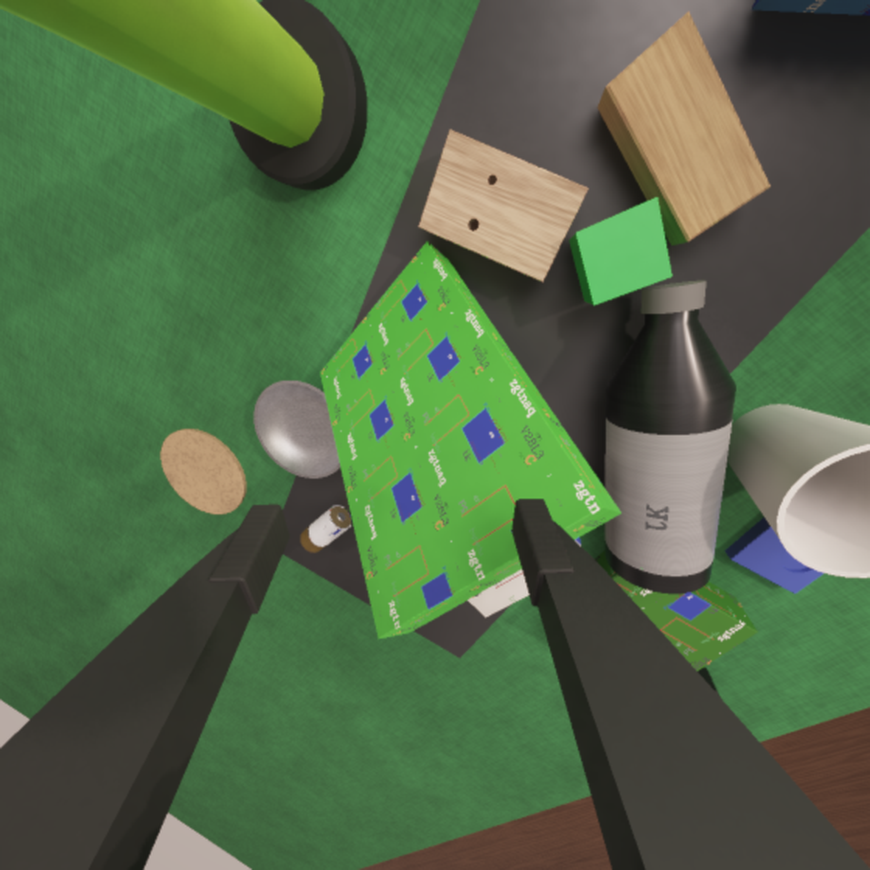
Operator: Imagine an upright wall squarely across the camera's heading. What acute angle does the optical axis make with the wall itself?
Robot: 26 degrees
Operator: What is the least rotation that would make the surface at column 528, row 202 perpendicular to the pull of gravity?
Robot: 0 degrees
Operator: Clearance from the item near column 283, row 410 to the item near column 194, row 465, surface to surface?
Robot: 0.063 m
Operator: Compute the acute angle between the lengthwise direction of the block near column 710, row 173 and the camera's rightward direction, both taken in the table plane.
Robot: 53 degrees
